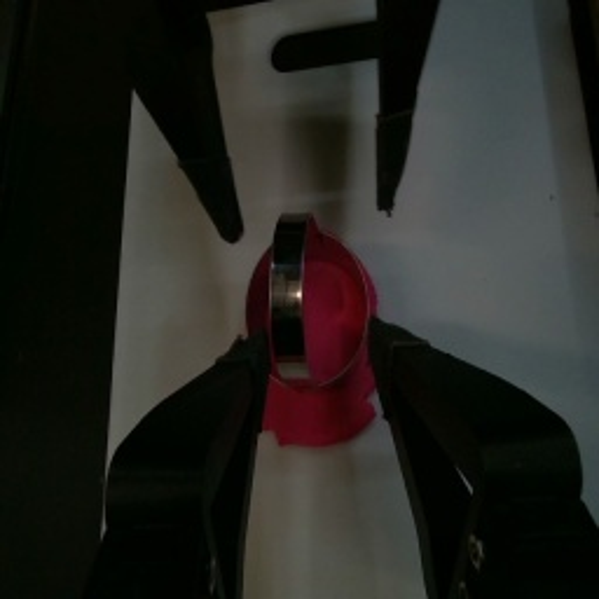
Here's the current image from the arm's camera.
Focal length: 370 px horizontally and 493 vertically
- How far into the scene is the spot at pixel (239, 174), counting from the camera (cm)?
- 26.0 centimeters or so.
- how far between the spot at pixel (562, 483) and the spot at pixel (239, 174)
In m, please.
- Straight line: 0.231 meters.
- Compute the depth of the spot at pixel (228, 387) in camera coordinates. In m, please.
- Looks like 0.097 meters.
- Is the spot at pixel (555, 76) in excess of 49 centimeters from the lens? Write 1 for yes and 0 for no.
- 0
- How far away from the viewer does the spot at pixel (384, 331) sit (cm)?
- Close to 12.7 centimeters.
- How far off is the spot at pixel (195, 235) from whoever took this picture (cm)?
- Roughly 25.7 centimeters.
